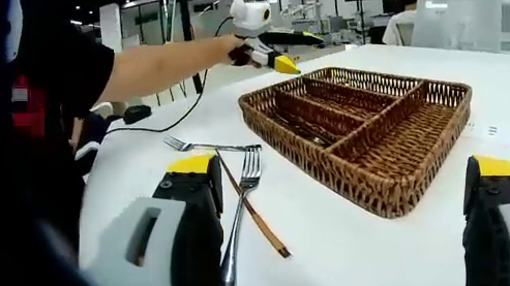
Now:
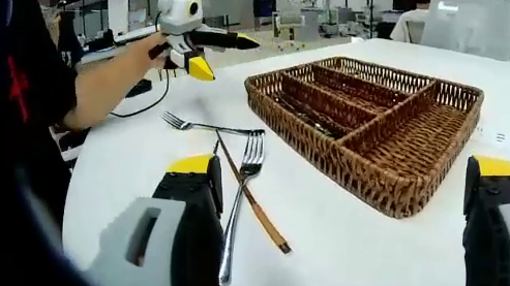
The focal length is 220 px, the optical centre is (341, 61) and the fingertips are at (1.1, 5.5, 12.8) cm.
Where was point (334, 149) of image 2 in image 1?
[324, 157]
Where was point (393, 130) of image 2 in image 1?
[383, 134]
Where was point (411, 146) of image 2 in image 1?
[401, 147]
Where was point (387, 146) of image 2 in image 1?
[378, 149]
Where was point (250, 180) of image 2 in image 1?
[250, 193]
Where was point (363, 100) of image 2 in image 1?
[354, 107]
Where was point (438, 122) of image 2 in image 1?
[428, 122]
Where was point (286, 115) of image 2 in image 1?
[278, 128]
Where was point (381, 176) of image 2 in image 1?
[367, 178]
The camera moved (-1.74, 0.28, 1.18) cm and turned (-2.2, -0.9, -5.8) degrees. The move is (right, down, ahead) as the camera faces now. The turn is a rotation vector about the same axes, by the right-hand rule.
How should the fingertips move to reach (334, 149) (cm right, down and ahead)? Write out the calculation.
In image 1: (324, 157)
Lens distortion: too large to triangulate
Depth ≈ 20.0 cm
Right of the camera ≈ -0.6 cm
Down from the camera ≈ 8.5 cm
Offset = (right, down, depth) − fingertips = (-0.6, 8.5, 20.0) − (1.1, 5.5, 12.8) = (-1.7, 3.0, 7.2) cm
Between the fingers? no
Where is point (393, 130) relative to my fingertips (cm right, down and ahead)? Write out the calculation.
In image 1: (383, 134)
Lens distortion: too large to triangulate
Depth ≈ 28.2 cm
Right of the camera ≈ 7.1 cm
Down from the camera ≈ 9.4 cm
Offset = (right, down, depth) − fingertips = (7.1, 9.4, 28.2) − (1.1, 5.5, 12.8) = (6.0, 3.9, 15.4) cm
Between the fingers? no
